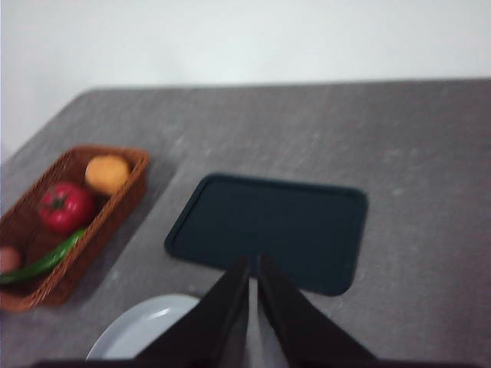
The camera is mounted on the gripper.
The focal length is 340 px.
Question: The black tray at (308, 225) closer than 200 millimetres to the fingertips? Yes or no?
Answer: no

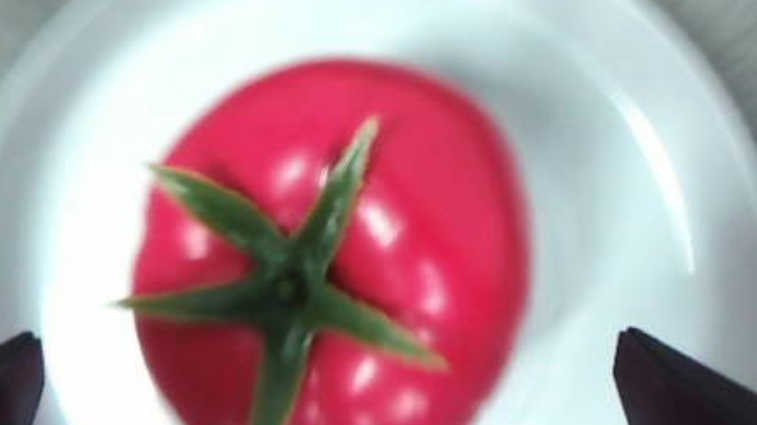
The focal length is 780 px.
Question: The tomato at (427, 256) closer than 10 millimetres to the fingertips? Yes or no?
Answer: no

